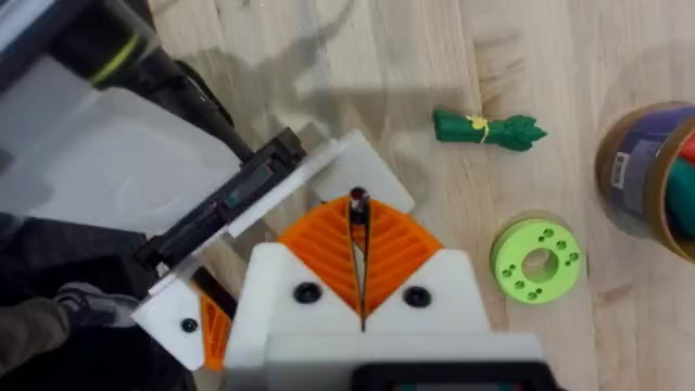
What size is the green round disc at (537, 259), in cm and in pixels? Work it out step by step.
Physical size ≈ 8.6 cm
Edge pixels: (497, 280), (576, 240)
Size in pixels = √((576 - 497)² + (280 - 240)²) = 89 px
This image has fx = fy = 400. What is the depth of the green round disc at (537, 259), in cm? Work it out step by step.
Distance from the camera = focal length × physical size / size in pixels = 400 × 8.6 / 89 = 38.7 cm
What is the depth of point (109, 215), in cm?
16.5
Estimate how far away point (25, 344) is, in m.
1.103
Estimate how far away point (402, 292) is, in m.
0.124
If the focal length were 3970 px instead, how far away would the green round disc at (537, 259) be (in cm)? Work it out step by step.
Distance from the camera = focal length × physical size / size in pixels = 3970 × 8.6 / 89 = 383.6 cm
